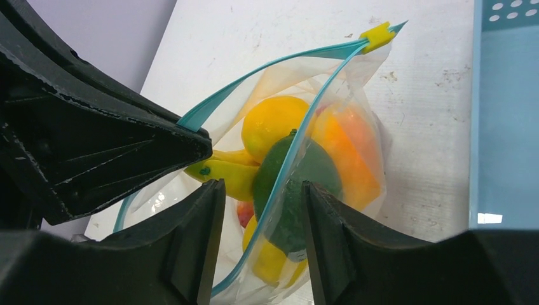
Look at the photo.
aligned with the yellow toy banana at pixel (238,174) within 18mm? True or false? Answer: false
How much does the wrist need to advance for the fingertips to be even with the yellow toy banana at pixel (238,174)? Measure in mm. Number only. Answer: 34
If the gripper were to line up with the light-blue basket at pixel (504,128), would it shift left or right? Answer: right
